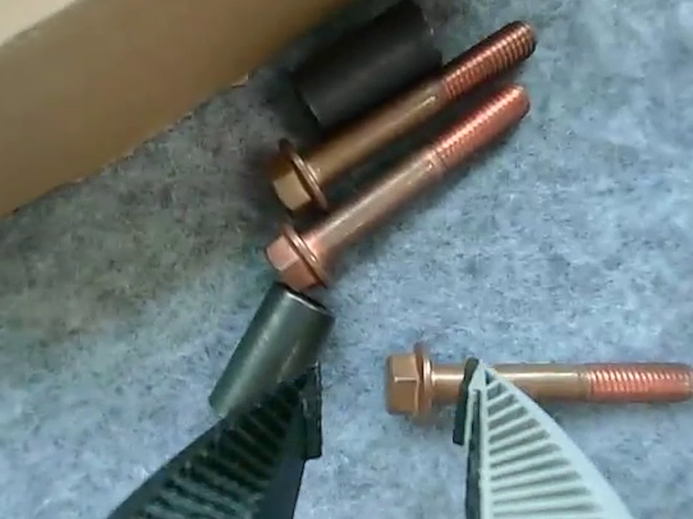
Is pulling the copper-coloured flange bolt at column 303, row 257 to the left in the photo a way to move it away from the copper bolt at column 422, row 385?
Yes.
If this photo were flipped top-to-bottom, would the copper bolt at column 422, row 385 be to the right or left of the copper-coloured flange bolt at column 303, row 257?
Right.
